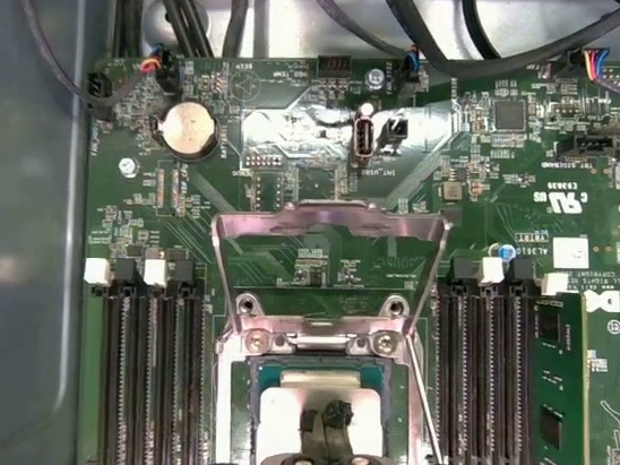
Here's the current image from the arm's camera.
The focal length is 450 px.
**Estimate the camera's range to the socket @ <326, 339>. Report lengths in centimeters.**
16.2 cm.

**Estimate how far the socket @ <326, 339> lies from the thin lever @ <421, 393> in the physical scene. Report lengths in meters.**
0.041 m.

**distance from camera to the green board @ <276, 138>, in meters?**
0.175 m.

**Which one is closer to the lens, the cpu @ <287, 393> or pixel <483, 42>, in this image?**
The cpu @ <287, 393>.

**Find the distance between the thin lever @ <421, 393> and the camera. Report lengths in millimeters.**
165 mm.

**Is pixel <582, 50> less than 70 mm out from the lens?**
No.

